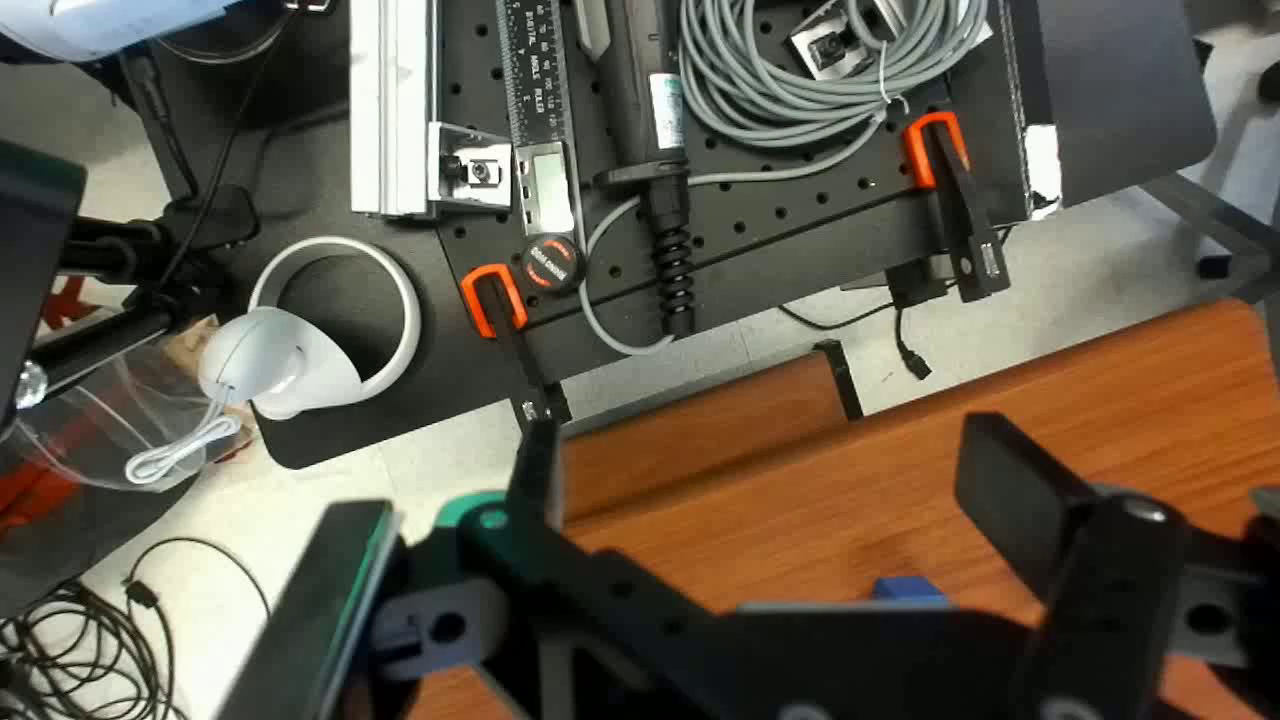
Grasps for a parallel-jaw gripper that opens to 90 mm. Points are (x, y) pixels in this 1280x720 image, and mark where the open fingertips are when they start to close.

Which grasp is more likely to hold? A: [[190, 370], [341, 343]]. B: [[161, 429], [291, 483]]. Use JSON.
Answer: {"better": "A", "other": "misses"}

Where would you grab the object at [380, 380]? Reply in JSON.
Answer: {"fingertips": [[264, 428], [289, 286]]}

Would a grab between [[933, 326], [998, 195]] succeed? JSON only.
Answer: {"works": true}

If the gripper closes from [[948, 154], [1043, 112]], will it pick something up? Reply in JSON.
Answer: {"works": false, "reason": "finger_hits_object"}

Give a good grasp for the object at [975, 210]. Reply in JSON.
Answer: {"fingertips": [[902, 233], [996, 189]]}

